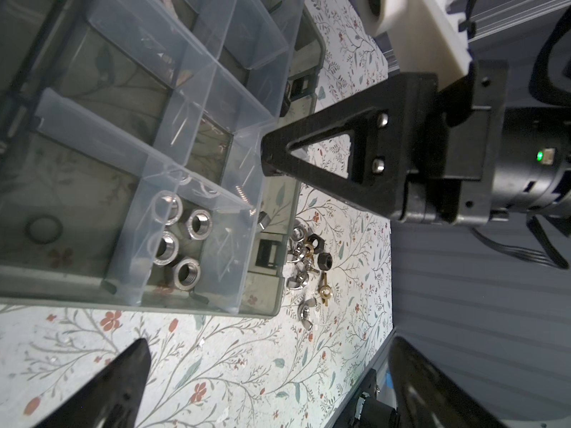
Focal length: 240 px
What distance is the spot at (379, 62) from the camera at (mm)?
About 635 millimetres
How much distance lies between the spot at (379, 62) and the spot at (170, 407), point to point (mm)?
About 755 millimetres
Does the spot at (294, 81) sit beyond the 600 millimetres mark from the camera? True or false?
False
